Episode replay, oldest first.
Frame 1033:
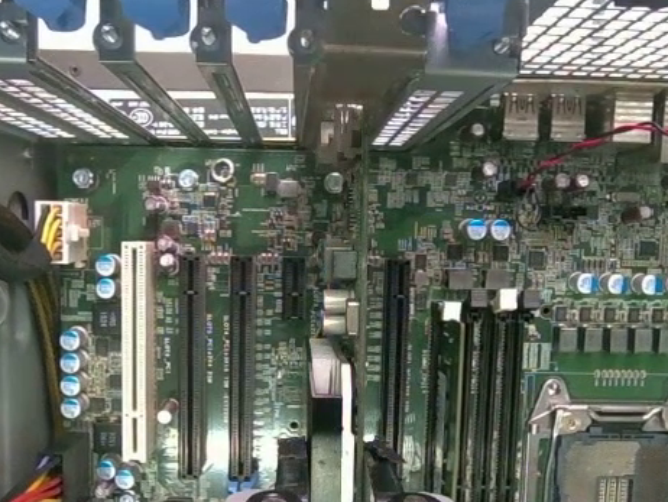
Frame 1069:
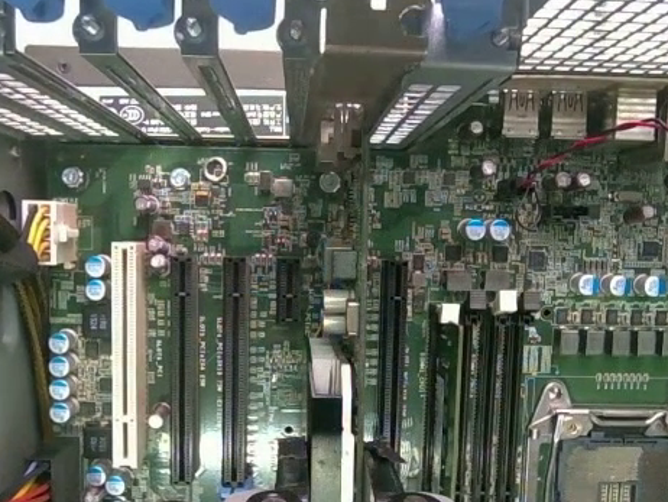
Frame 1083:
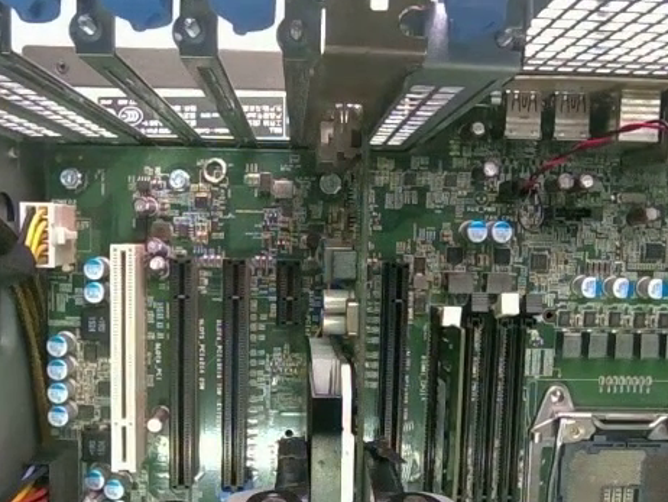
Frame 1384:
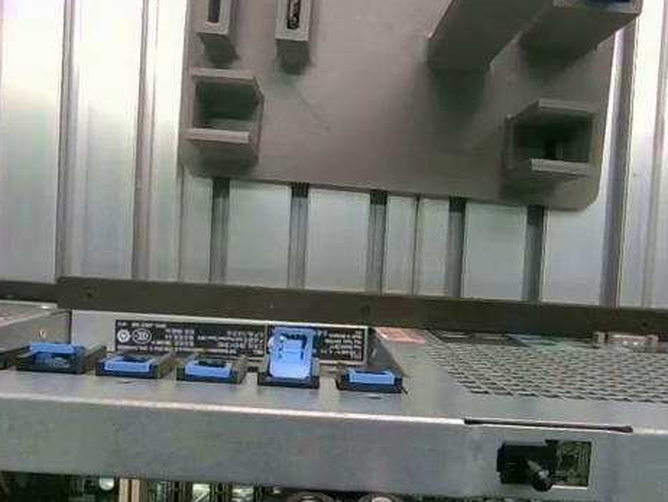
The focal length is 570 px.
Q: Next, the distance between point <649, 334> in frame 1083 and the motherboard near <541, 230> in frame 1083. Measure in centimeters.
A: roughly 6.0 cm
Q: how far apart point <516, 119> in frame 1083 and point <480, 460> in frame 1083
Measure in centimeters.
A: My estimate is 13.3 cm.
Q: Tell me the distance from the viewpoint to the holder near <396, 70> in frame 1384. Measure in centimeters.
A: It's about 28.6 cm away.
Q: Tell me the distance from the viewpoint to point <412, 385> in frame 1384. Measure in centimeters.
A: Somewhere near 15.1 cm.
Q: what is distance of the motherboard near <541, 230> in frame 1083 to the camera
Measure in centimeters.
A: Close to 22.8 cm.
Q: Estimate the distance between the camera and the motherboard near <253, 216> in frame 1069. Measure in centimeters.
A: Close to 22.3 cm.
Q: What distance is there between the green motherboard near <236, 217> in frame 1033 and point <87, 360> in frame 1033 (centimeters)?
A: My estimate is 8.3 cm.
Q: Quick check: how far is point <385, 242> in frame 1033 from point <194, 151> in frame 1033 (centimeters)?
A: Looks like 8.5 cm.
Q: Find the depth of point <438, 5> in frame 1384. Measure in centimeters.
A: I'd estimate 28.7 cm.
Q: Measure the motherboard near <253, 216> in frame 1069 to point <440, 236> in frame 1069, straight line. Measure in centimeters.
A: 7.4 cm or so.
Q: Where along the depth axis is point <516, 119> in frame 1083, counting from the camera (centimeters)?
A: The camera is 20.9 cm from point <516, 119> in frame 1083.
